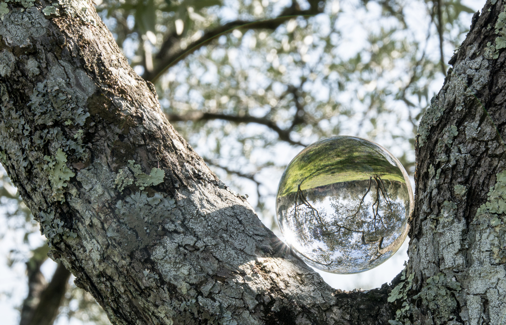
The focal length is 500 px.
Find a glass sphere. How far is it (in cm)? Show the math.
Position in the image: (344, 205)
Opposite edges: (337, 272), (350, 137)
Apparent span = √((350 − 337)² + (272 − 137)²) = 136 px
Real span ≈ 8.0 cm
Distance = focal length × real span ÷ apparent span = 500 × 8.0 ÷ 136 = 29.4 cm
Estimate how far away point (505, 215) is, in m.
0.237
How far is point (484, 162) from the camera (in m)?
0.245
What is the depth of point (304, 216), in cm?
29.5
